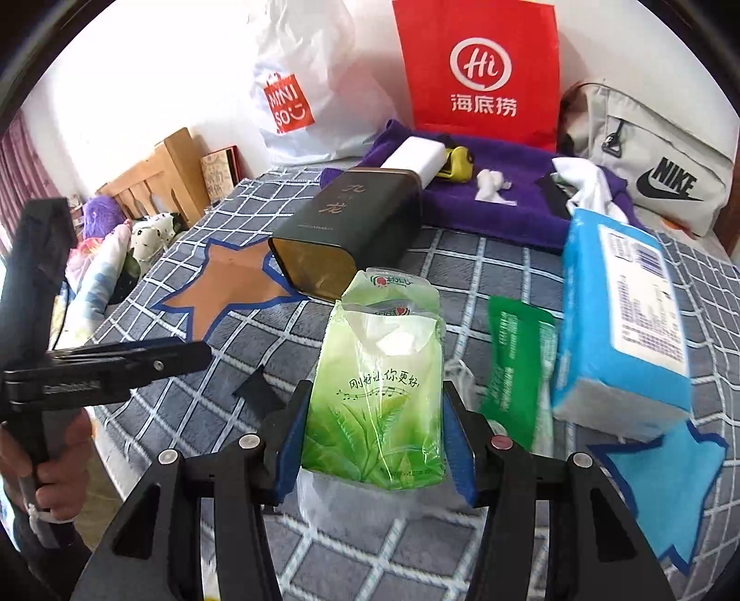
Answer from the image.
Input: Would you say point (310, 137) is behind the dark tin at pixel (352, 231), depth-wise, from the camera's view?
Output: yes
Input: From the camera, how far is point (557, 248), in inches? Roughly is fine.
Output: 8 in
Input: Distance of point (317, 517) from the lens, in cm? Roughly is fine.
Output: 13 cm
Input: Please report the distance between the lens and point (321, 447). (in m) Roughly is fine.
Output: 0.09 m
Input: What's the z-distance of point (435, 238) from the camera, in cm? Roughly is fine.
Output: 26 cm
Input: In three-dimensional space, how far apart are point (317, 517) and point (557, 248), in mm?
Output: 276 mm
